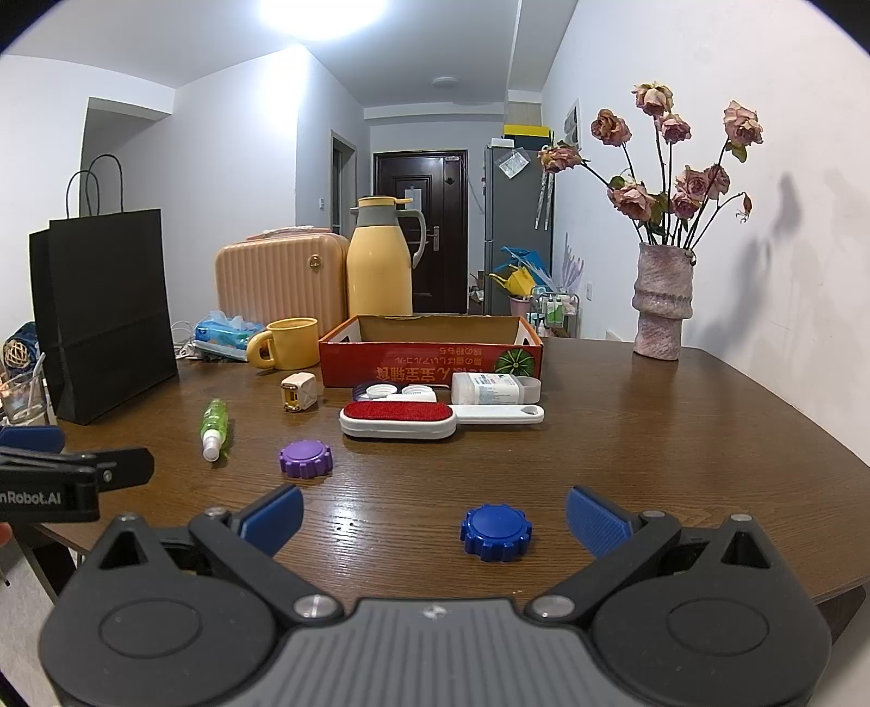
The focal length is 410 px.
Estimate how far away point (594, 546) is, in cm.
11.0
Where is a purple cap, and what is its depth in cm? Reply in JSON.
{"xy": [306, 457], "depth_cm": 37.6}
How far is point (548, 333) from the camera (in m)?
2.315
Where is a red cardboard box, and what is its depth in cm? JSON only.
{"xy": [427, 347], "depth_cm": 56.7}
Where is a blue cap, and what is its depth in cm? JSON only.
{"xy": [496, 533], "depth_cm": 27.8}
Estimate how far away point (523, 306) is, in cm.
284.5
